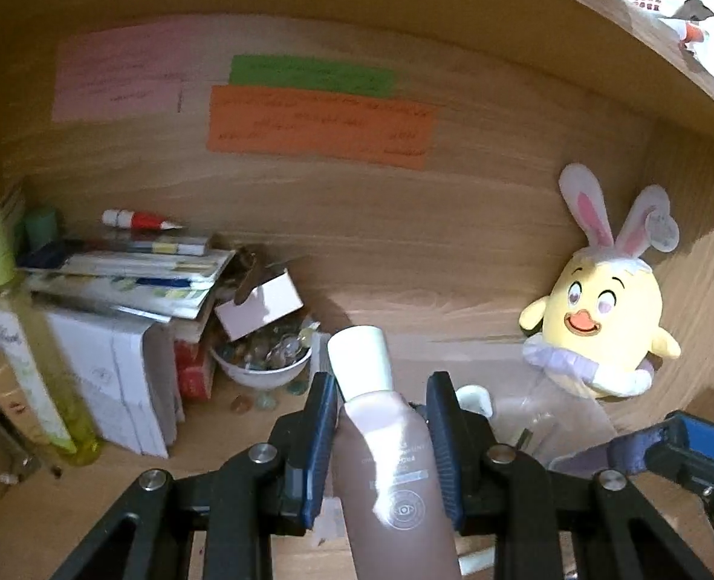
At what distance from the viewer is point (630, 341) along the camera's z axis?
0.320 meters

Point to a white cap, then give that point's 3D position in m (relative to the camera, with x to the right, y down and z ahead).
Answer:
(361,361), at (0.001, 0.023, 0.118)

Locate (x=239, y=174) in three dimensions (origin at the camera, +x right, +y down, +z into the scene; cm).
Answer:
(-11.2, -10.8, 32.5)

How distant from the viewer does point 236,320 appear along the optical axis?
0.312m

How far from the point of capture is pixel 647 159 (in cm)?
36.6

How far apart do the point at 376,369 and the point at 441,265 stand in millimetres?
317

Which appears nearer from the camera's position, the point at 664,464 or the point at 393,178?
the point at 664,464

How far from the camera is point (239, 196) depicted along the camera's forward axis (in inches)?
13.24

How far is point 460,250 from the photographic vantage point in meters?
0.409

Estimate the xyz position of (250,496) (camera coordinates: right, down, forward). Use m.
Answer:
(-0.022, 0.042, 0.065)

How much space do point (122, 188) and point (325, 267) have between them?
230 millimetres

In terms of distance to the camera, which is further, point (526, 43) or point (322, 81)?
point (322, 81)

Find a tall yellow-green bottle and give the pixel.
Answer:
(32, 358)

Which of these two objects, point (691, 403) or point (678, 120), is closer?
point (678, 120)

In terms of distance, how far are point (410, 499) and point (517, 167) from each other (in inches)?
14.61

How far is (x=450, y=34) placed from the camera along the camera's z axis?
252 mm

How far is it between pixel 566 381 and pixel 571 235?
199mm

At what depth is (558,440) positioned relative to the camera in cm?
31.4

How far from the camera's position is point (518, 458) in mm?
72
